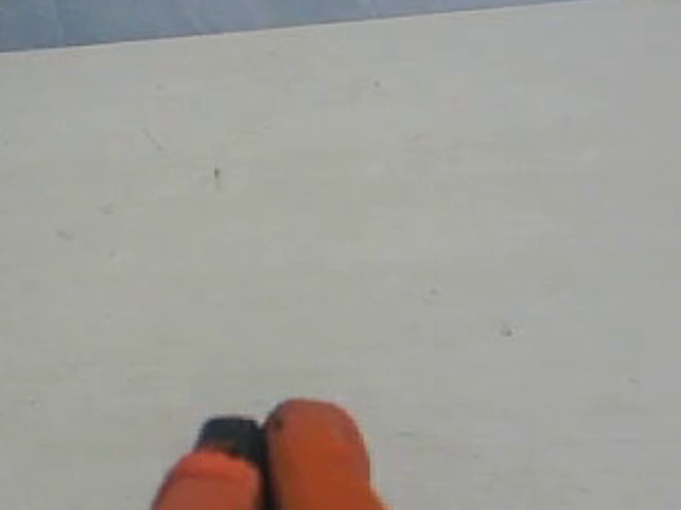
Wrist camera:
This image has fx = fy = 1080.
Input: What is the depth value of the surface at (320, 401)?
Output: 38.4 cm
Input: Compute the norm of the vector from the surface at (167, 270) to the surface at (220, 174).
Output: 8.0 cm
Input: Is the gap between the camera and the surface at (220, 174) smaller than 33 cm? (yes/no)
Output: No
